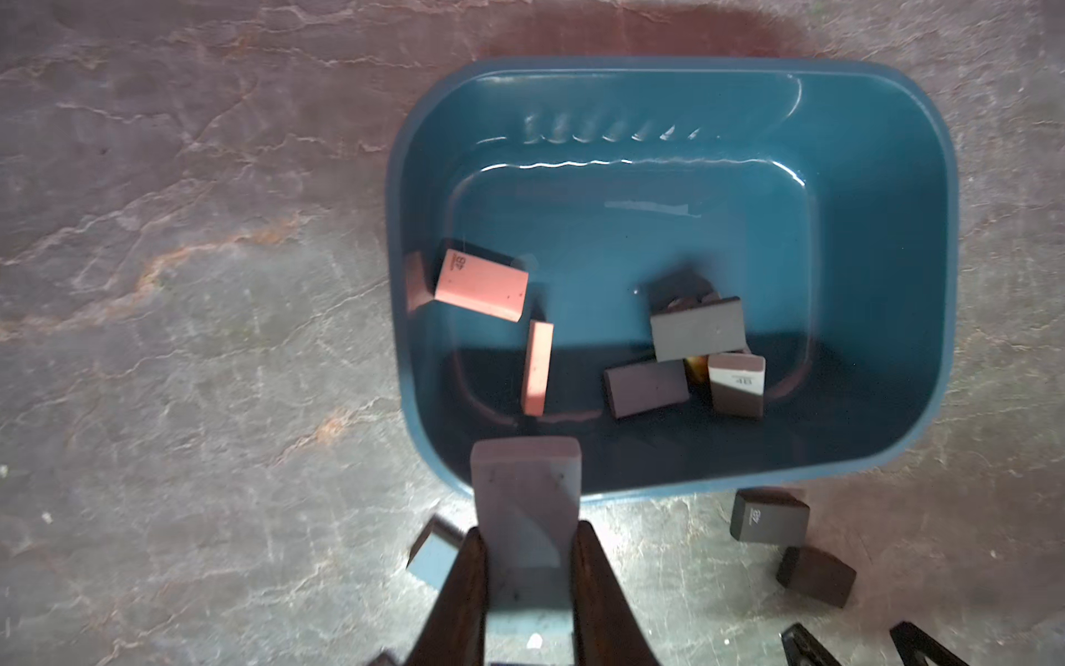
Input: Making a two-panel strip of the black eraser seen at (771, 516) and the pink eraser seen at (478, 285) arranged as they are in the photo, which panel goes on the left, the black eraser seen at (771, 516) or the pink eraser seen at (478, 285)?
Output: the pink eraser
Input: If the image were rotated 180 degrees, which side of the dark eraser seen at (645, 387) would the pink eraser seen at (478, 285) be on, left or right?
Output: right
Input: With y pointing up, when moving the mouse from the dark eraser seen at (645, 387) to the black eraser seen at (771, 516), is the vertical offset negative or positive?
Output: negative
